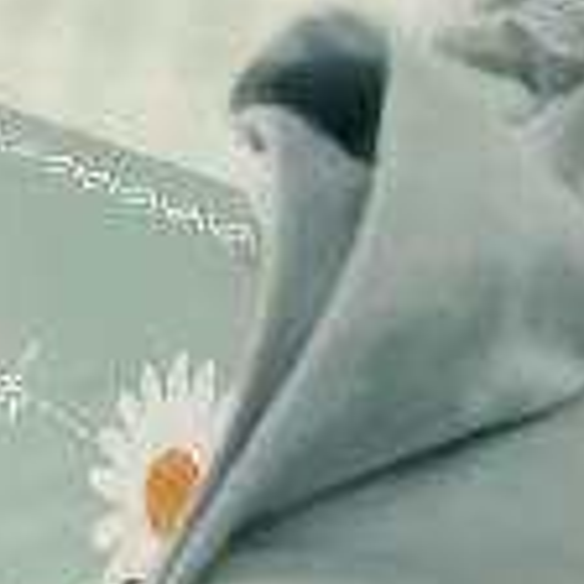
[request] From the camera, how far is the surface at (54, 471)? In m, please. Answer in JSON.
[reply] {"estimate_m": 0.585}
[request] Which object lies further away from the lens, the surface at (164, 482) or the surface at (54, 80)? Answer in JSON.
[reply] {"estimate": "surface at (54, 80)"}
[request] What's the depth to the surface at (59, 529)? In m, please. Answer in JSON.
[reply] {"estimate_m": 0.576}
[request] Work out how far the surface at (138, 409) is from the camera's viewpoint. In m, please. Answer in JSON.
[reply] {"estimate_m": 0.546}
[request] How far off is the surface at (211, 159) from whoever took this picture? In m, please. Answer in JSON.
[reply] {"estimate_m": 0.533}
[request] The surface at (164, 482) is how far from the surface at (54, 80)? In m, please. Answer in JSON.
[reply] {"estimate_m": 0.234}
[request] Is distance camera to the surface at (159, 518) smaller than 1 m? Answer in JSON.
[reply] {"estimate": true}
